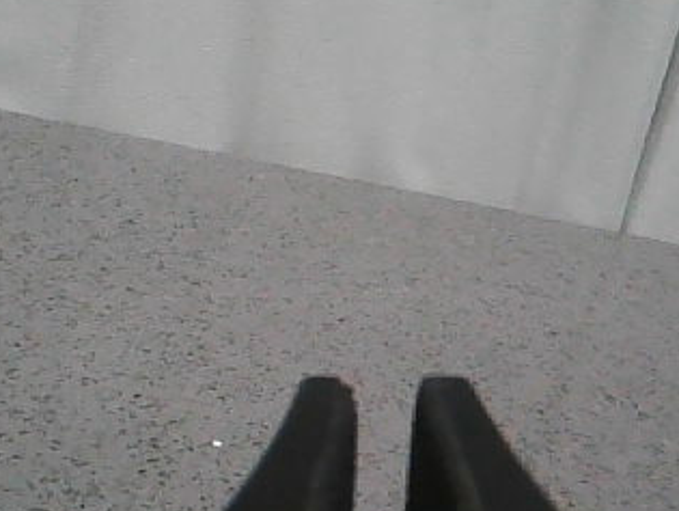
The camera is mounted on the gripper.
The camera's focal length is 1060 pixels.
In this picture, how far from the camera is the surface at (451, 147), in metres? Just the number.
0.632
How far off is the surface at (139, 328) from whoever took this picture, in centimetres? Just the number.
43.5
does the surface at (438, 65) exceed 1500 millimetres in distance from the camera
No.
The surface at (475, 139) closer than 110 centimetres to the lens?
Yes.
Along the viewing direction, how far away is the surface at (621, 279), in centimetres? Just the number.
59.7
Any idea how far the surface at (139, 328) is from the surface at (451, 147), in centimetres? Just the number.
26.3
